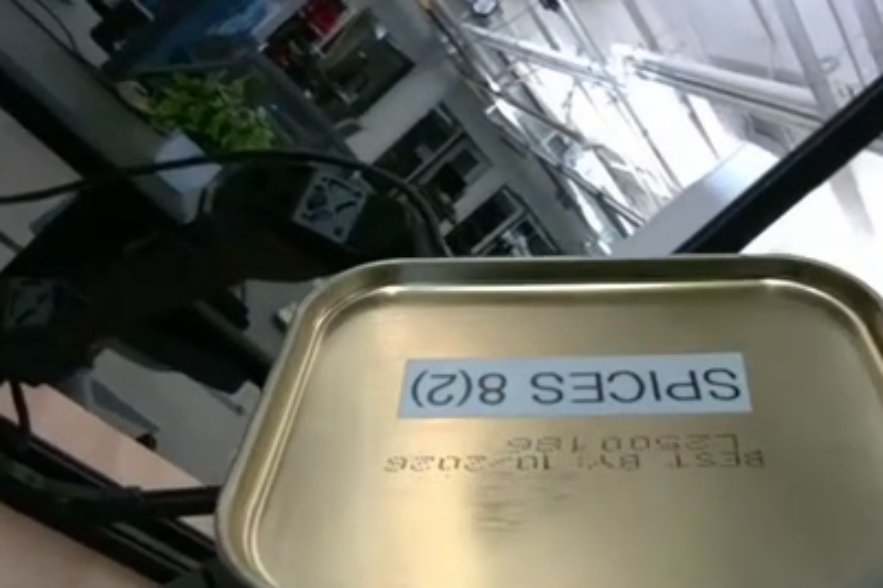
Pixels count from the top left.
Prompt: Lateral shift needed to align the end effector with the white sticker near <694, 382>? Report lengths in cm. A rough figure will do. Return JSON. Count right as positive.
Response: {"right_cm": 1}

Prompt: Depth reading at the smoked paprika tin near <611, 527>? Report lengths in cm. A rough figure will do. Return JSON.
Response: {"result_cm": 7}

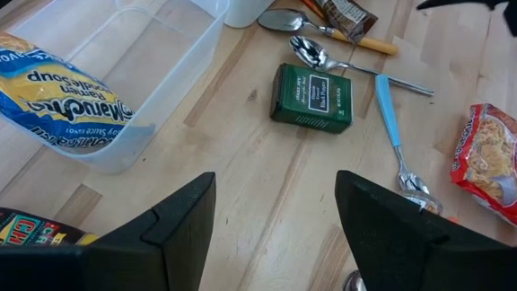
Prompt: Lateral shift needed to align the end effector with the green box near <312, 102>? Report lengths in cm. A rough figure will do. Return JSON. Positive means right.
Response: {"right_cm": 5}

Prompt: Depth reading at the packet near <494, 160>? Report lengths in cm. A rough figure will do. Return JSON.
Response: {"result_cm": 31}

